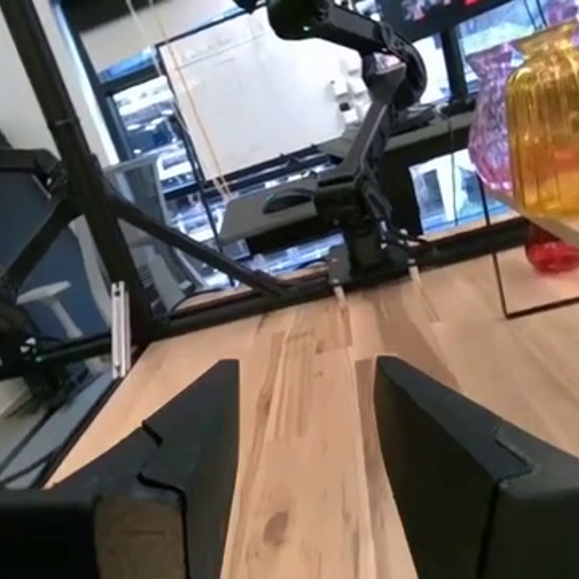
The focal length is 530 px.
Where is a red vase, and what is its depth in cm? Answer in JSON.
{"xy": [555, 256], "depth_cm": 59.3}
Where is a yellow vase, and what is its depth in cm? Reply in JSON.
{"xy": [568, 161], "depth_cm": 30.1}
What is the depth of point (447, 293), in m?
0.638
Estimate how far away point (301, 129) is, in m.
3.324
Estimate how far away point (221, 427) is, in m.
0.079
